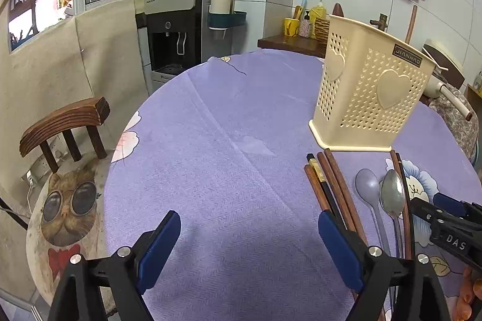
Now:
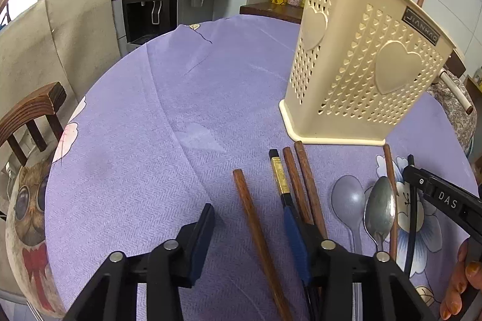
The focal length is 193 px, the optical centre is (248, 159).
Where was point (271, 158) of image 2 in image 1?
[309, 159]
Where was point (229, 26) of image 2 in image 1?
[256, 59]
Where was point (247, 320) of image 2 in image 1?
[307, 274]
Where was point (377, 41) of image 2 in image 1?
[377, 72]
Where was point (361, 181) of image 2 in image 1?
[375, 173]
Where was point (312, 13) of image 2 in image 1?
[333, 55]
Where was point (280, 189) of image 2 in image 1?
[319, 179]
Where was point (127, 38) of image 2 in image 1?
[152, 66]
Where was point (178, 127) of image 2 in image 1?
[236, 138]
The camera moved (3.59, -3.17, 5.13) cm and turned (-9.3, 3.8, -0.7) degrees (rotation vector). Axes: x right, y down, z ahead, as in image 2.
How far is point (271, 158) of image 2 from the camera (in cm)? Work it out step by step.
Same point in image 1: (309, 159)
Lens distortion: small
Corrected for the turn = (309, 159) rotated by (9.3, -3.8, 0.7) degrees = (296, 128)
Disparity in y = 128 - 158 = -30 px
Pixels from centre = 128 - 159 = -31 px
Depth = (focal length * move down - pixels from centre * move ahead) / disparity = (193 * (-3.17) - (-31) * 5.13) / (-30) = (-611.81 - (-159.03)) / (-30) = -452.78 / (-30) = 15.1 cm
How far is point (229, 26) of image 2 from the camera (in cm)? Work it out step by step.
Same point in image 1: (256, 59)
Lens distortion: too large to triangulate
Estimated depth: about 33.8 cm
